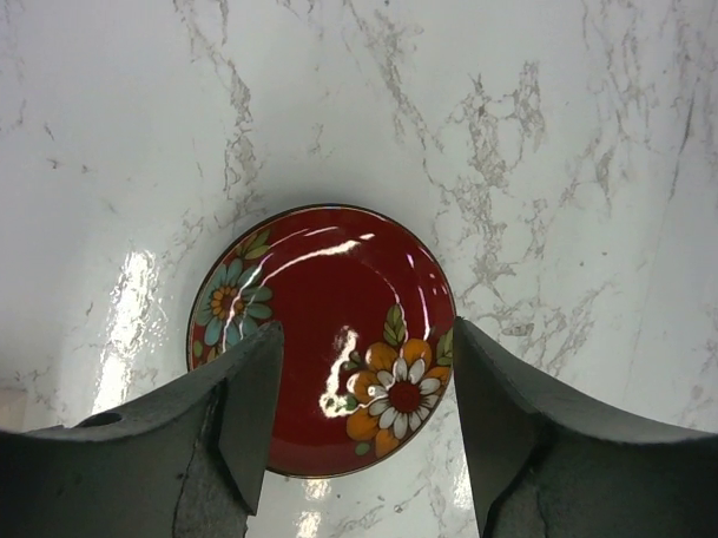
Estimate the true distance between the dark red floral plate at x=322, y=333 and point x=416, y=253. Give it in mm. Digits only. 74
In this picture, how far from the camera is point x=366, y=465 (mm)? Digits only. 275
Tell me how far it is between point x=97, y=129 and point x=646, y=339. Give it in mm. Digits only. 407
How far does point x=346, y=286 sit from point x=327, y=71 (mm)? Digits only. 128
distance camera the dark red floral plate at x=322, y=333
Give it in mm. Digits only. 276
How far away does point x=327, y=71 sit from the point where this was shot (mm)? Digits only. 276
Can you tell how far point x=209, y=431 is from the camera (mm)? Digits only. 83
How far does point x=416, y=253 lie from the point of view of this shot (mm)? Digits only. 277
